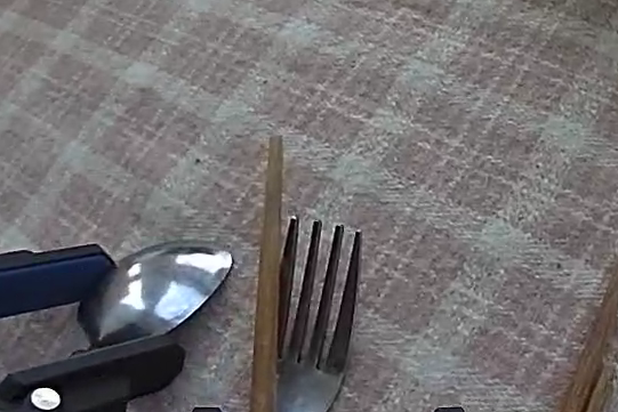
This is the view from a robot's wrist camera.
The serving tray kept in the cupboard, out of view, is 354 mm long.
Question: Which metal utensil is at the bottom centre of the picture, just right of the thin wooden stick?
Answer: A fork

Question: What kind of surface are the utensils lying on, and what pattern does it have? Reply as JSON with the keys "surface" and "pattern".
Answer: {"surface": "cloth", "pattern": "plaid"}

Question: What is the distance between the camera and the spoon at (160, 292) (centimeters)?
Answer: 20.2 cm

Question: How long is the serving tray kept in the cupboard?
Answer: 354 mm

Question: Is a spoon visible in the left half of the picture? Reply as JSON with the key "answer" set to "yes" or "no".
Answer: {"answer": "yes"}

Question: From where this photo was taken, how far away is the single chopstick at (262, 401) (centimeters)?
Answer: 18.0 cm

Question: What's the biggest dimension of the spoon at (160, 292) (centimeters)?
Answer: 4.8 cm

